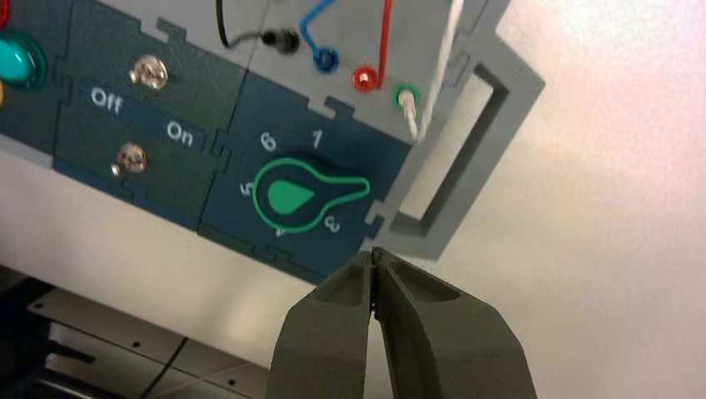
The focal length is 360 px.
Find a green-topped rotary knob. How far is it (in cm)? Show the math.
Position in the image: (288, 197)
Endpoints: (298, 233), (316, 169)
Size in the image = √((316 - 298)² + (233 - 169)²) = 66 px
Actual size ≈ 3.8 cm
Depth = focal length × actual size / size in the image = 360 × 3.8 / 66 = 20.7 cm
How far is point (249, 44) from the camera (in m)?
0.186
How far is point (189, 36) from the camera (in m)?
0.187
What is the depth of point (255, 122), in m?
0.199
